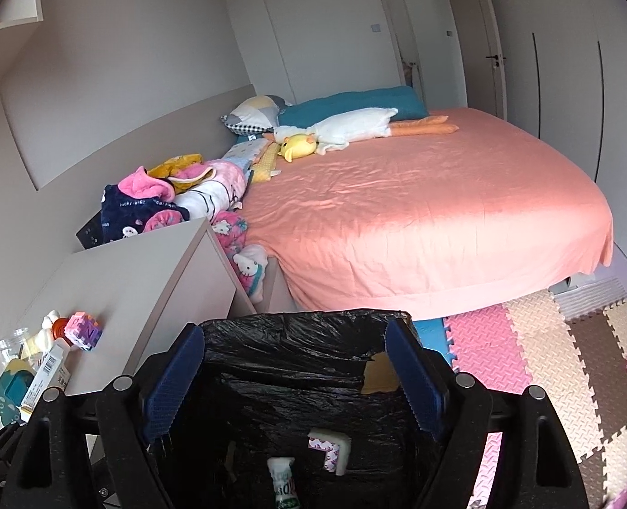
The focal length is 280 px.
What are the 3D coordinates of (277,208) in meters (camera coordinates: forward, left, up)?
(1.054, 0.138, 0.178)

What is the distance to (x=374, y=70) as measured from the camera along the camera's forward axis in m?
2.40

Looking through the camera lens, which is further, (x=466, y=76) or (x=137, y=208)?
(x=466, y=76)

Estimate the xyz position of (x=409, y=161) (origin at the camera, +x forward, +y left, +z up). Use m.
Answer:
(1.161, -0.443, 0.421)

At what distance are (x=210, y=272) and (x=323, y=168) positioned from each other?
37.33 inches

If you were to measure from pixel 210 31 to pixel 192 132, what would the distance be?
1.16 meters

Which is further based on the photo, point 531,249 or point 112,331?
point 531,249

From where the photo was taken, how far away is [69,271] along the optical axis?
48.3 cm

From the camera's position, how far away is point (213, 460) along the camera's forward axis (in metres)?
0.34

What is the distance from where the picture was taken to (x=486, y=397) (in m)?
0.07

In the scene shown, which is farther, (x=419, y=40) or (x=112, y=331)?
(x=419, y=40)

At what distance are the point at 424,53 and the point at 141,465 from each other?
14.762 feet

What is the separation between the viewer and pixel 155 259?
0.41 meters

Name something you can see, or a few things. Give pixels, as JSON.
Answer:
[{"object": "foam floor mats", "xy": [557, 365]}]

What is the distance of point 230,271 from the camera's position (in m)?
0.56

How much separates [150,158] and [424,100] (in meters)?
3.90

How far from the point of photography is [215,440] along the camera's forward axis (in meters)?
0.36

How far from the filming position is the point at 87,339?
0.27 meters
